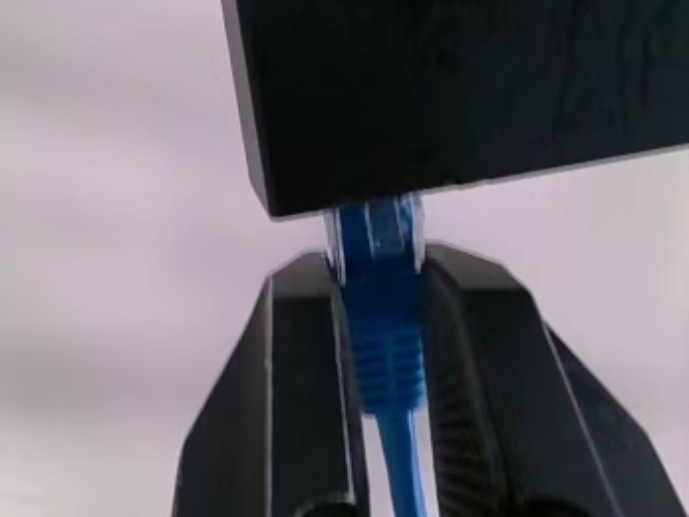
Give me the depth of the surface at column 334, row 346. Reply in plain English.

The surface at column 334, row 346 lies at roughly 2.9 inches from the camera.

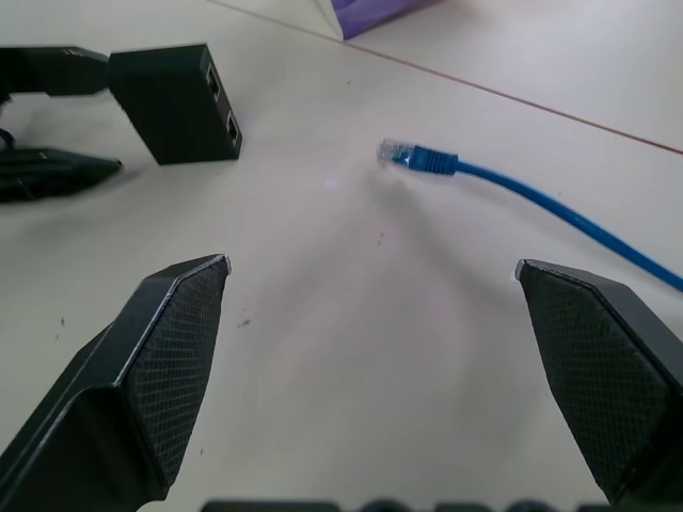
Give me the depth of the surface at column 191, row 412. Reply in plain English.

The surface at column 191, row 412 lies at roughly 3.0 inches from the camera.

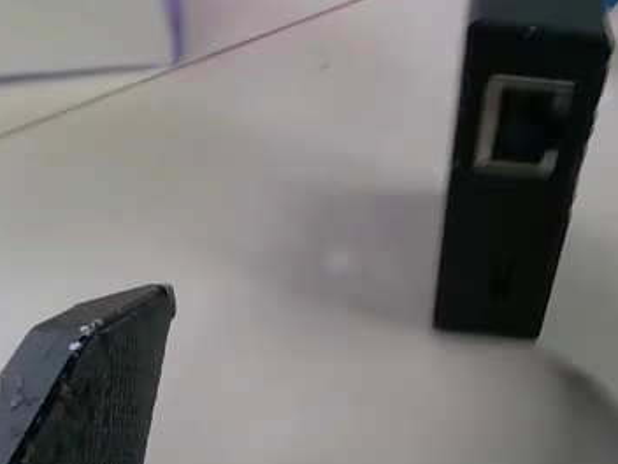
Give me the depth of the surface at column 443, row 412. Reply in plain English.

The surface at column 443, row 412 lies at roughly 4.4 inches from the camera.

